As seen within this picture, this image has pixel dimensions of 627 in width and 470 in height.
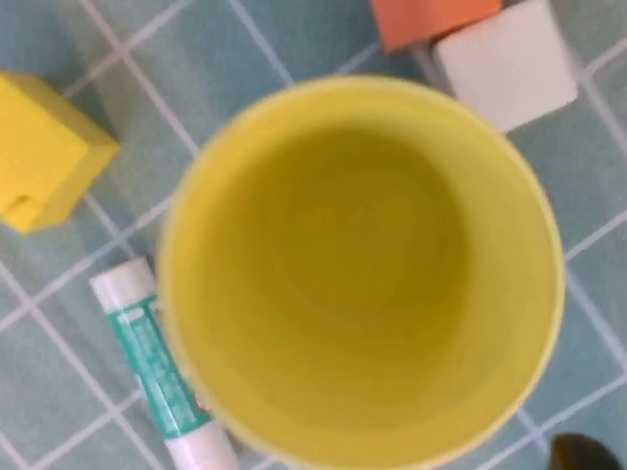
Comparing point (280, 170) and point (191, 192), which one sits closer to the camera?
point (191, 192)

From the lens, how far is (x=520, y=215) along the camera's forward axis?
0.202m

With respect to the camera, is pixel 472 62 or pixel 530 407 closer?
pixel 472 62

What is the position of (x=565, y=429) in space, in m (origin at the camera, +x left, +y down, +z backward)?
(-0.091, 0.071, -0.304)

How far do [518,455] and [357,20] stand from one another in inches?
6.47

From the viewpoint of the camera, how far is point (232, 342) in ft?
0.704

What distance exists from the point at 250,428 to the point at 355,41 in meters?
0.148

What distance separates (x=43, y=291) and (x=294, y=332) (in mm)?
105

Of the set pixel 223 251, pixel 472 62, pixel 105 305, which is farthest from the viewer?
pixel 105 305

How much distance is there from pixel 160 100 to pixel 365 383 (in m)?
0.128

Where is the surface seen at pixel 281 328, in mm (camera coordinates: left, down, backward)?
(9, 27, -249)

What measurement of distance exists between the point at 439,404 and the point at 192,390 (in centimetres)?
11.8

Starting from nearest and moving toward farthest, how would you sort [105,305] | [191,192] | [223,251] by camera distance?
[191,192]
[223,251]
[105,305]

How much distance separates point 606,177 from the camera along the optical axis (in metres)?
0.290

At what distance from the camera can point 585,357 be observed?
0.984 ft

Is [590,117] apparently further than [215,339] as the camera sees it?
Yes

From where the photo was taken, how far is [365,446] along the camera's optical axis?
0.196 metres

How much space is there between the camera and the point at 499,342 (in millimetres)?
207

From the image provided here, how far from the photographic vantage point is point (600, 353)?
0.982ft

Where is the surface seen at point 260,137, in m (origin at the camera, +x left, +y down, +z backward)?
(0.013, -0.024, -0.210)

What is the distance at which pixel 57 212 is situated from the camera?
28.6 cm

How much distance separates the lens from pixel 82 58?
295 mm

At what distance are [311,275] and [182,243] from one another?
0.318 ft
